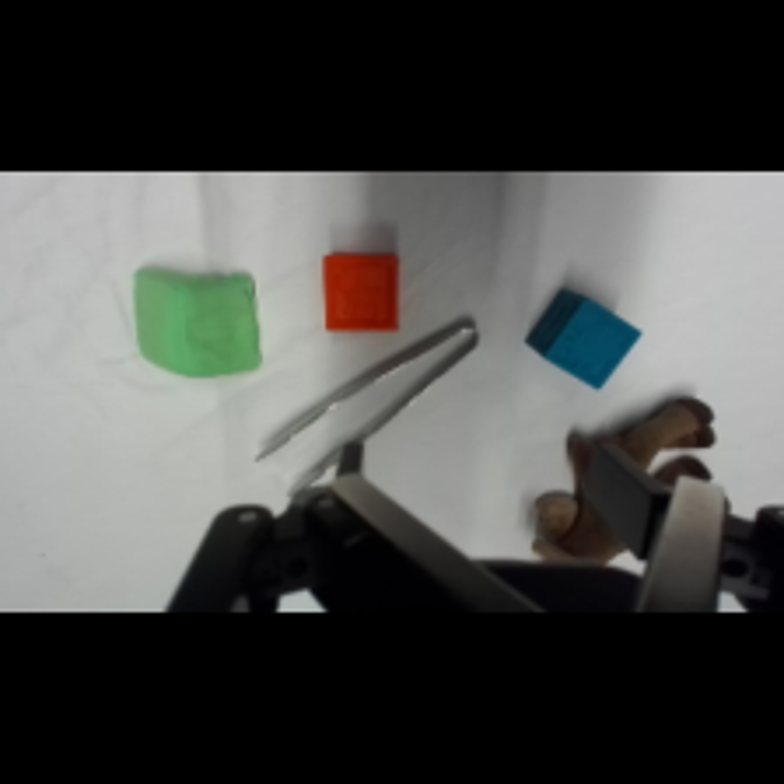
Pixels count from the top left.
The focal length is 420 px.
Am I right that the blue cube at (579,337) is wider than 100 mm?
no
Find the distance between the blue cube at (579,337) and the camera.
about 336 mm
